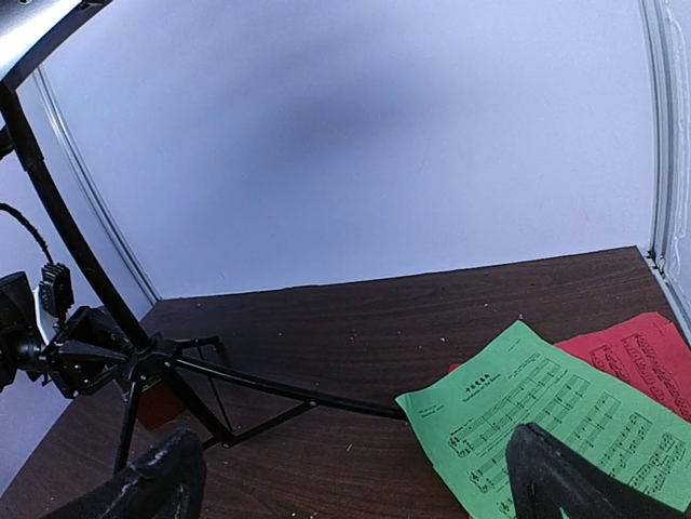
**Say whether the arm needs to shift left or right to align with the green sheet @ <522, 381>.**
right

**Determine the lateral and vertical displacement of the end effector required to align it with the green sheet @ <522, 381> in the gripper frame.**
right 0.189 metres, then down 0.183 metres

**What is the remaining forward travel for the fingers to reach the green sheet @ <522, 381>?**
around 0.216 metres

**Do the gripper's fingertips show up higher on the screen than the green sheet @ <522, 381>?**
no

